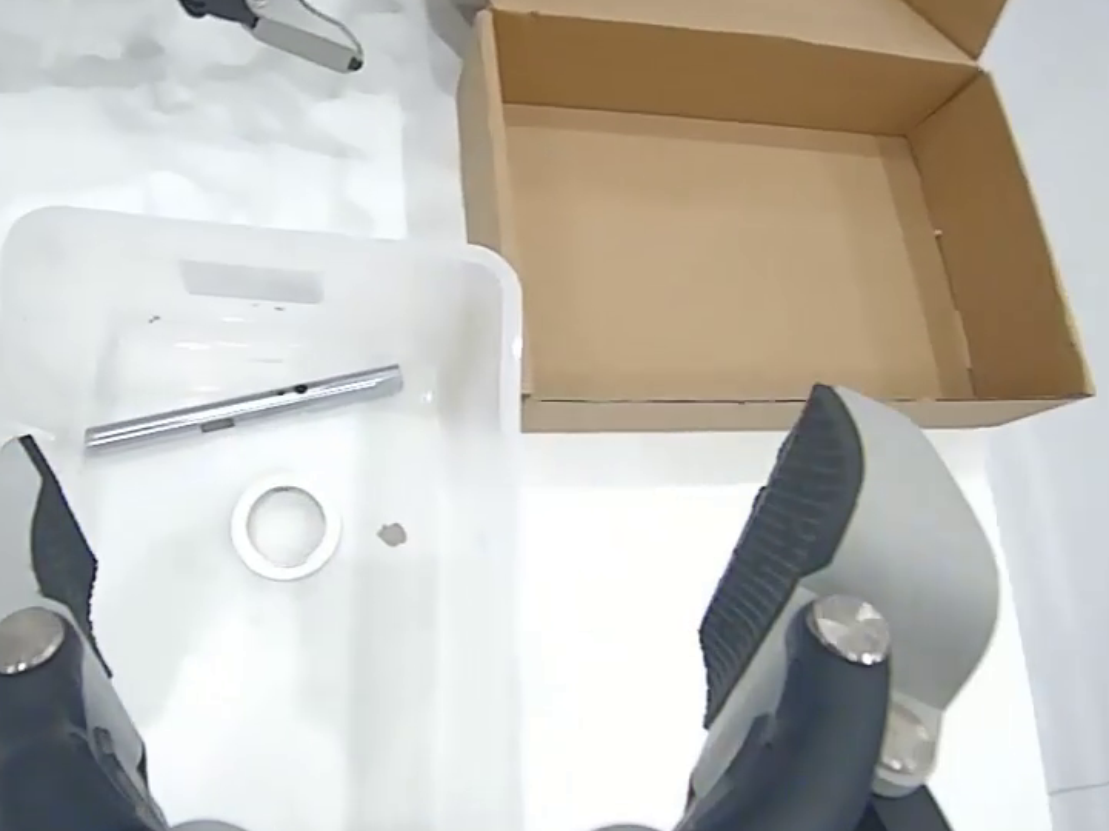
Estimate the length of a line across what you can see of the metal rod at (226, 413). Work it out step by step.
Physical span ≈ 14.7 cm
Endpoints: (85, 443), (401, 376)
Span in the image = √((401 − 85)² + (443 − 376)²) = 323 px
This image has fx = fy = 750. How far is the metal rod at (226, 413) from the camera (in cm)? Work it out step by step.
Depth = focal length × physical span / span in the image = 750 × 14.7 / 323 = 34.1 cm
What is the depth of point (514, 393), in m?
0.289
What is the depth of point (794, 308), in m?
0.428
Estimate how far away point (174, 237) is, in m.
0.296
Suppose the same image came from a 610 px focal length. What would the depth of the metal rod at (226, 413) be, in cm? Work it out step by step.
Depth = focal length × physical span / span in the image = 610 × 14.7 / 323 = 27.8 cm
